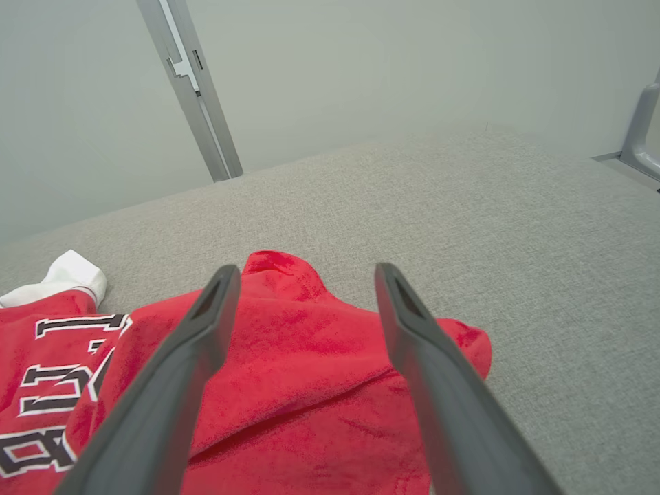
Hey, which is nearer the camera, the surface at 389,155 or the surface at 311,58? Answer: surface at 389,155
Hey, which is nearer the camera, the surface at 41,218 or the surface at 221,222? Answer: surface at 221,222
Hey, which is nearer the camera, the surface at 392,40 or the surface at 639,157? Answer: surface at 392,40
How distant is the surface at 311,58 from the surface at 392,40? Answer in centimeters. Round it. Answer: 16
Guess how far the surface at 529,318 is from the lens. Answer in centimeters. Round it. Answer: 24
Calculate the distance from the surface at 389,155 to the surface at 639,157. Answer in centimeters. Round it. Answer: 81
